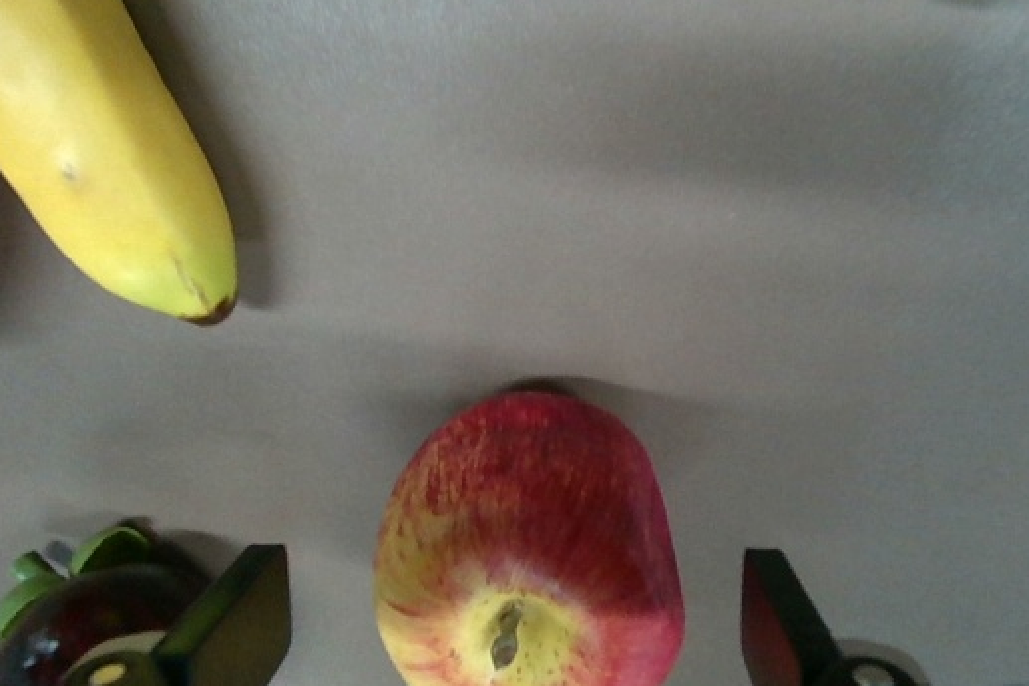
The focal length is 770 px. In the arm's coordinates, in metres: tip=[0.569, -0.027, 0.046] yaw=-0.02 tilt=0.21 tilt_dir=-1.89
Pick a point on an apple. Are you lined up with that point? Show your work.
Apple: pixel (528, 565)
Where the gripper would land: (515, 590)
Offset right in the image ≈ 0.004 m
Offset up in the image ≈ 0.014 m
Image right, in the arm's axes = (cos(yaw), sin(yaw)) = (cos(-0.02), sin(-0.02)) = (1.000, -0.020)
Image up, in the arm's axes = (-sin(yaw), cos(yaw)) = (0.020, 1.000)
Move = offset right × image right + offset up × image up = 0.004 × (1.000, -0.020) + 0.014 × (0.020, 1.000) = (0.004, 0.014) m
Target = tip + move = (0.569, -0.027) + (0.004, 0.014) = (0.573, -0.013) m
Distance to move = √(0.004² + 0.014²) = 0.015 m
Lined up (within 0.02 m)? 0.015 < 0.02, so yes
